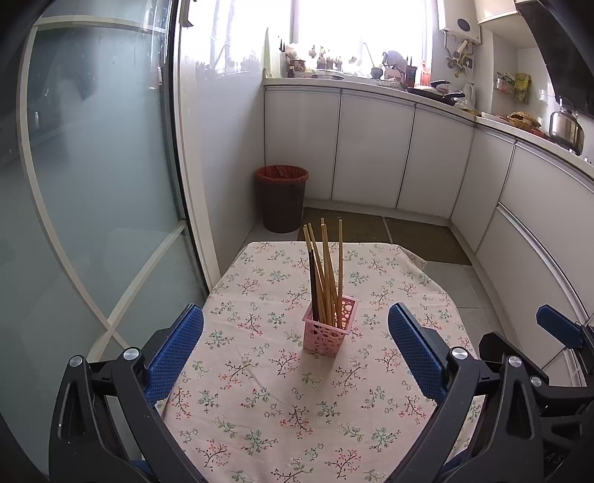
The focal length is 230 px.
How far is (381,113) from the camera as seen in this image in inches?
39.11

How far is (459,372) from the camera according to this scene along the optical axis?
5.2 cm

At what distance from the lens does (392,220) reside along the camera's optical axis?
4.428 ft

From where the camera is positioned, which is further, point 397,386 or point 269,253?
point 269,253

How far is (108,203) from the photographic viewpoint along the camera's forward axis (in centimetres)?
21.7

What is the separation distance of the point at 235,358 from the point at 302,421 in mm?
168

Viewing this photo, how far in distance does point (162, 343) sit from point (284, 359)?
358mm

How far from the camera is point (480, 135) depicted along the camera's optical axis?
0.850 meters

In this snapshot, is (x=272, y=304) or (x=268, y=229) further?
(x=268, y=229)

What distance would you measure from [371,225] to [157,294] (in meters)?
1.172

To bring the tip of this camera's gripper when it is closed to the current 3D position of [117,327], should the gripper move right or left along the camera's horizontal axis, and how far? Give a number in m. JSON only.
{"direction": "left", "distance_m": 0.238}

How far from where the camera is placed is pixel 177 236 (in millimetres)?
402

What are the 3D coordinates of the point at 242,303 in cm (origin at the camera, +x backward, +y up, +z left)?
(-49.0, -13.4, 12.0)

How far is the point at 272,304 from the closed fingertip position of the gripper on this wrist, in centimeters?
38.0

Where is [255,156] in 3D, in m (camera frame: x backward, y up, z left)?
(-1.097, 0.443, 0.208)

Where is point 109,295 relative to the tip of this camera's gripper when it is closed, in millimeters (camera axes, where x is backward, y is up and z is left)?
(-90, -34, 245)

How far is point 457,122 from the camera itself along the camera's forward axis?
90.7cm

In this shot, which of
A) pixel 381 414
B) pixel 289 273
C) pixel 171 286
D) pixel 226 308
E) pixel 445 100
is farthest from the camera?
pixel 445 100

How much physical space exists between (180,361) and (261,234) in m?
1.109

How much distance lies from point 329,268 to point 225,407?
0.978ft

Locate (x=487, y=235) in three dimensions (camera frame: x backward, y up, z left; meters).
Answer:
(-0.848, 0.038, -0.947)

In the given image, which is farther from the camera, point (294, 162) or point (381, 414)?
point (294, 162)

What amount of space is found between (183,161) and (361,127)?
0.997 m

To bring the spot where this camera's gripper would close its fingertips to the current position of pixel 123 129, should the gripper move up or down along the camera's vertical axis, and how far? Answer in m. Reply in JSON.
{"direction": "up", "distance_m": 0.188}

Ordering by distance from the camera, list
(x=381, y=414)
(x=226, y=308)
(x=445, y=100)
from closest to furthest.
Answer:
(x=381, y=414), (x=226, y=308), (x=445, y=100)

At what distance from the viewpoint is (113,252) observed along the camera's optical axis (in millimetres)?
233

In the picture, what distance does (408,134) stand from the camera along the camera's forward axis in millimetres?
1027
